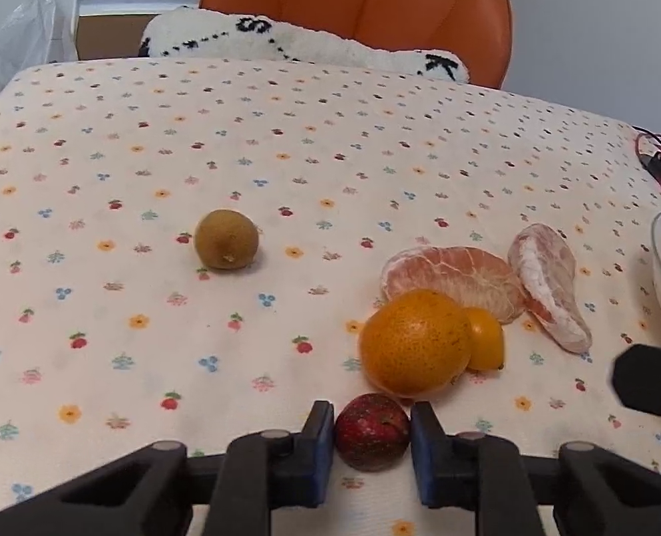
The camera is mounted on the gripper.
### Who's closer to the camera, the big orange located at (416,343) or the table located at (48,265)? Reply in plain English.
The big orange is closer to the camera.

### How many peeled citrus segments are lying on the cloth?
Two segments

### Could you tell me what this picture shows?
A black gripper is at a small dark red fruit on a table with a patterned cloth, with other fruit and peeled citrus segments nearby and an orange chair behind.

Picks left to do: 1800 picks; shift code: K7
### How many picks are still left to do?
1800 picks

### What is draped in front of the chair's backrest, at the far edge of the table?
A fluffy white fabric item with black markings is in front of the chair's backrest.

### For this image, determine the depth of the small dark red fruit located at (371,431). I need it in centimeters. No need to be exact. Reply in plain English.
It's 14 cm away.

